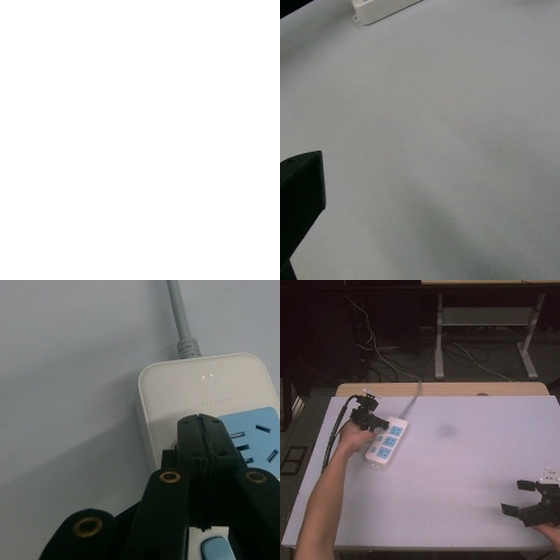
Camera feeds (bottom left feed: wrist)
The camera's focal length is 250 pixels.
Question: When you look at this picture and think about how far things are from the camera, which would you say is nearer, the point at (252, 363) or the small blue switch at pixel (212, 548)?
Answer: The small blue switch at pixel (212, 548).

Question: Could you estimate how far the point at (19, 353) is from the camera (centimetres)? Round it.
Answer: About 15 centimetres.

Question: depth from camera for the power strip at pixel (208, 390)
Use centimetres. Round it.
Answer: About 12 centimetres.

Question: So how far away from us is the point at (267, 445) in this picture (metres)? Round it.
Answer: About 0.11 metres.

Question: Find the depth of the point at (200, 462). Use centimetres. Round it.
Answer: About 7 centimetres.

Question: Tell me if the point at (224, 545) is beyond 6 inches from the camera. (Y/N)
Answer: N.

